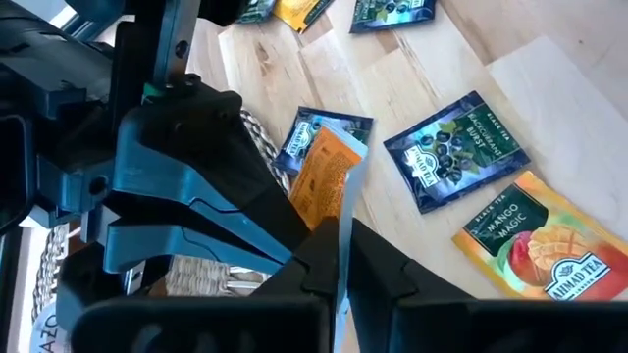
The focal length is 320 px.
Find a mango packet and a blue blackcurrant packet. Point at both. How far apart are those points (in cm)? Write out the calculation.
Mango packet: at (535, 240), depth ≈ 18.5 cm
Blue blackcurrant packet: at (460, 151), depth ≈ 21.9 cm
Offset across the image ≈ 6.2 cm
Depth offset = 21.9 − 18.5 = 3.4 cm
Straight-line distance = √(offset across the image² + depth offset²) = √(6.2² + 3.4²) = 7.1 cm
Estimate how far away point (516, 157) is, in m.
0.203
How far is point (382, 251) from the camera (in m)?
0.079
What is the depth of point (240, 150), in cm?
13.3
